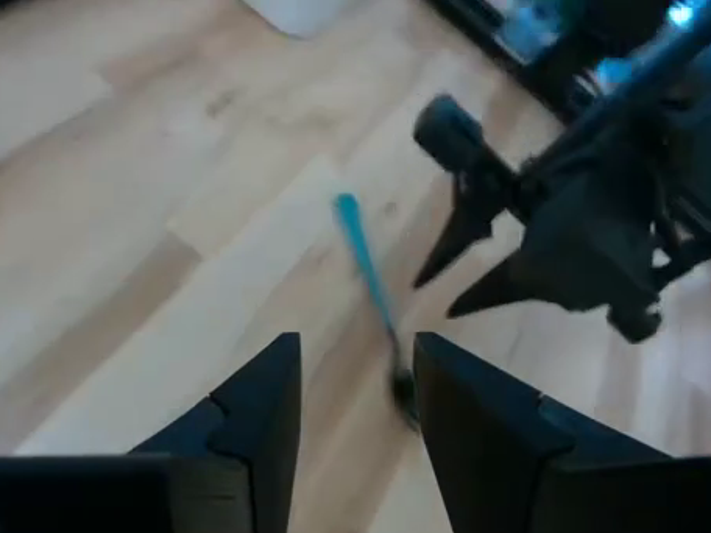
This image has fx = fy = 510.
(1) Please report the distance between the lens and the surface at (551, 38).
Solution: ~64.5 cm
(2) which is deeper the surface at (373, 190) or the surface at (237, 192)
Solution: the surface at (373, 190)
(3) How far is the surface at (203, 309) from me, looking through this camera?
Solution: ~30.3 cm
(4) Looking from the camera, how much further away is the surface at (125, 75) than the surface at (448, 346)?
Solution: ~25.5 cm
